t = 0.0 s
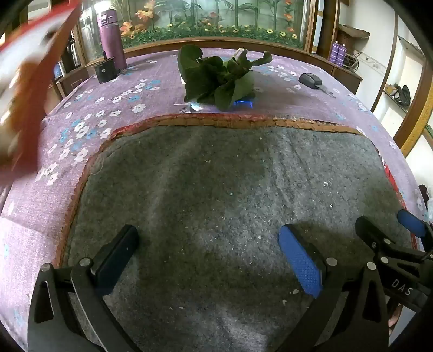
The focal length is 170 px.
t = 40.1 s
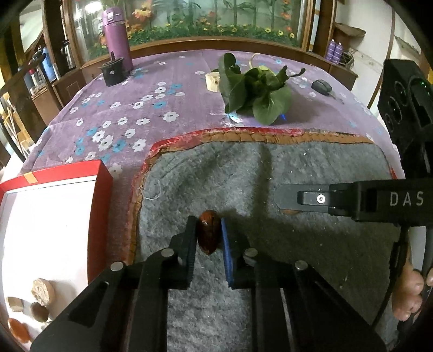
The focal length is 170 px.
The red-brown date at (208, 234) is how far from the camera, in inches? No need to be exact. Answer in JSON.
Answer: {"answer_in": 4}
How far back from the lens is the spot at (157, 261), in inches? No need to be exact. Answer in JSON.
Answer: {"answer_in": 3}
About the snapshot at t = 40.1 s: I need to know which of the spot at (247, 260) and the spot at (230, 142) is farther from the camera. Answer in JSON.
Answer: {"answer": "spot at (230, 142)"}
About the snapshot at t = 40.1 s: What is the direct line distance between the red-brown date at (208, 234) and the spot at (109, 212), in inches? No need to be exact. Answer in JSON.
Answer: {"answer_in": 4}
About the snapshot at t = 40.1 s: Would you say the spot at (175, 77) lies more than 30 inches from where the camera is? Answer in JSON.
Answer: {"answer": false}
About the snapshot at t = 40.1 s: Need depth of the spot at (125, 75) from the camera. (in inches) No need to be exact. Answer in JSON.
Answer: {"answer_in": 13}
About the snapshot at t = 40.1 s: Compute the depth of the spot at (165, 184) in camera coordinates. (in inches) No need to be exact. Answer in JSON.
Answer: {"answer_in": 6}
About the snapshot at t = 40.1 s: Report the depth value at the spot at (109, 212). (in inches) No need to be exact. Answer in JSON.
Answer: {"answer_in": 5}
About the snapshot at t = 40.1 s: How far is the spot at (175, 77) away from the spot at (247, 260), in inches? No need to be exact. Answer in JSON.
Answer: {"answer_in": 15}
